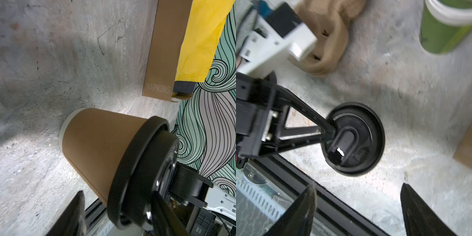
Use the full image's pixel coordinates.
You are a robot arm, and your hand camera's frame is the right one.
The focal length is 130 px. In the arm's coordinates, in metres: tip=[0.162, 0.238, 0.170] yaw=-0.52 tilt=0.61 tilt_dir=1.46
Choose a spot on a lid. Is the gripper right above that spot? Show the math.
Lid: at (367, 159)
Spot straight below the gripper: (371, 166)
Offset right in the image ≈ -0.004 m
Offset up in the image ≈ 0.008 m
Image right, in the arm's axes = (cos(yaw), sin(yaw)) = (cos(-0.52), sin(-0.52)) = (0.868, -0.497)
Image up, in the arm's axes = (-sin(yaw), cos(yaw)) = (0.497, 0.868)
Move = offset right * image right + offset up * image up = -0.004 * (0.868, -0.497) + 0.008 * (0.497, 0.868) = (0.001, 0.009) m
Target = tip + move = (0.162, 0.238) + (0.001, 0.009) = (0.163, 0.247) m
Distance to move = sqrt(0.001^2 + 0.009^2) = 0.009 m
Lined up (within 0.02 m)? 0.009 < 0.02, so yes
